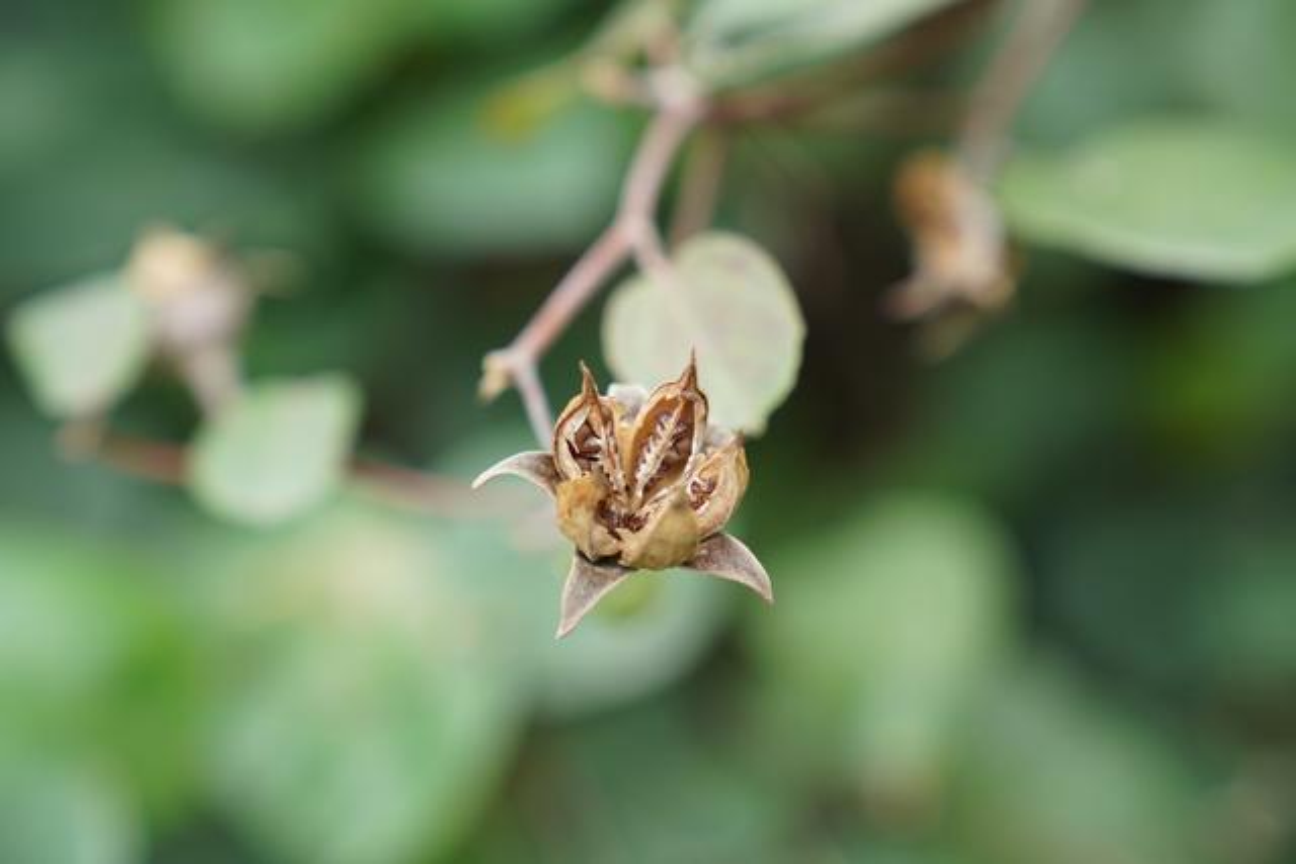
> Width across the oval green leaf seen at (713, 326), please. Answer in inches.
0.6 in
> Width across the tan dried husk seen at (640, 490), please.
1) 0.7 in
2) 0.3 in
1) 0.7 in
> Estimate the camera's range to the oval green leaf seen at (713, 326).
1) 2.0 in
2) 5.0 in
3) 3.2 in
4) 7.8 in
4) 7.8 in
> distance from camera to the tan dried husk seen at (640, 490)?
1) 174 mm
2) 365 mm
1) 174 mm
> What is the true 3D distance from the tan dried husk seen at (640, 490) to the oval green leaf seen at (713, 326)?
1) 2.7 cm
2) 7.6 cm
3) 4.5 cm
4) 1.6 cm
1) 2.7 cm
